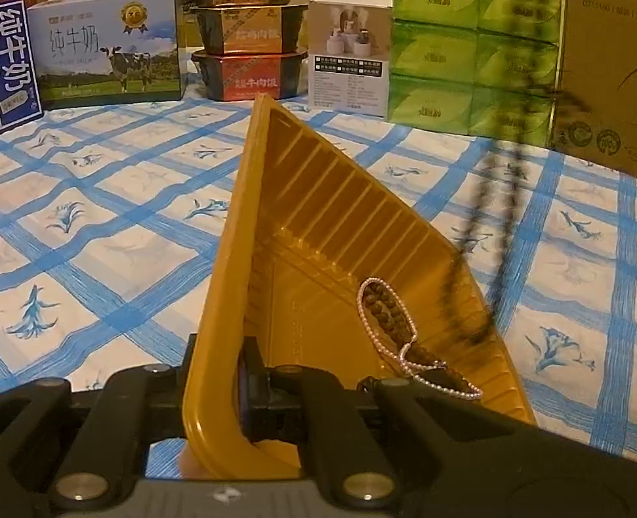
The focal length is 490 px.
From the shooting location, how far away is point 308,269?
1.072 ft

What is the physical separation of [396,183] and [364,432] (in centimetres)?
51.2

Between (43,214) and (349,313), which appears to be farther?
(43,214)

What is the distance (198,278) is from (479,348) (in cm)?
23.0

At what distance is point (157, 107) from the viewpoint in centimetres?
78.7

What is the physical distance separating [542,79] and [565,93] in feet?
0.135

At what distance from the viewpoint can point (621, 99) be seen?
59.7 centimetres

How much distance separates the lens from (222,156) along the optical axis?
0.607 meters

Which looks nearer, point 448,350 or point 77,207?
point 448,350

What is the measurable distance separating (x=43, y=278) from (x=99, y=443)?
14.51 inches

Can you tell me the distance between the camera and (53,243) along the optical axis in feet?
1.380

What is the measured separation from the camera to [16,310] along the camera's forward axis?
338mm

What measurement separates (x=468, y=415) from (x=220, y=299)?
0.250 ft

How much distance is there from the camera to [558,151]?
697 millimetres

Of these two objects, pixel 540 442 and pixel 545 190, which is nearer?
pixel 540 442

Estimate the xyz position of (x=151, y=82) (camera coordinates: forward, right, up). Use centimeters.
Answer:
(78.6, -28.8, 31.3)

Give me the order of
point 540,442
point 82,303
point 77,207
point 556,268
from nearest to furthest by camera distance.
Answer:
point 540,442, point 82,303, point 556,268, point 77,207

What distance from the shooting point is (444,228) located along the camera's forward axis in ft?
1.622

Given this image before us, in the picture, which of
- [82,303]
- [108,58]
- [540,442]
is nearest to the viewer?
[540,442]

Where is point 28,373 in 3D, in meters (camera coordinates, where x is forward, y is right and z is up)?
(0.288, -0.196, -0.083)

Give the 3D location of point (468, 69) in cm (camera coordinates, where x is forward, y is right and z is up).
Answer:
(67.8, 23.6, 27.8)

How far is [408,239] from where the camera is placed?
14.38 inches

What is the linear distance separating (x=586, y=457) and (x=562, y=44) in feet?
2.400
